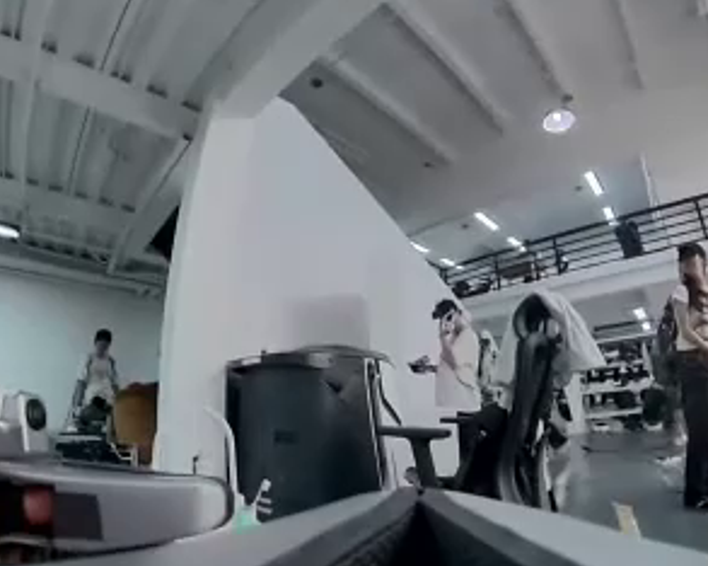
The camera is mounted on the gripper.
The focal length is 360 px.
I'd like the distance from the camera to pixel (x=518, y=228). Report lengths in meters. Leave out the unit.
7.27
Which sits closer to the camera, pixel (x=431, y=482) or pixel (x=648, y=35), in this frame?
pixel (x=431, y=482)
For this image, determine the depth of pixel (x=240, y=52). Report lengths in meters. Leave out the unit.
1.83
